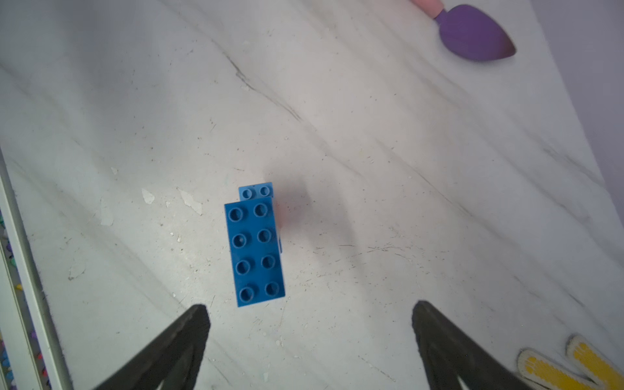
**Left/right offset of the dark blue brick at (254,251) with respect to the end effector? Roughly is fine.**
The horizontal offset in the image from the tool tip to the dark blue brick at (254,251) is 4 cm to the left.

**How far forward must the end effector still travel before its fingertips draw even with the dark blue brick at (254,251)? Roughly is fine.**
Ignoring sideways offset, the dark blue brick at (254,251) is ahead of the fingertips along the tool axis by 5 cm.

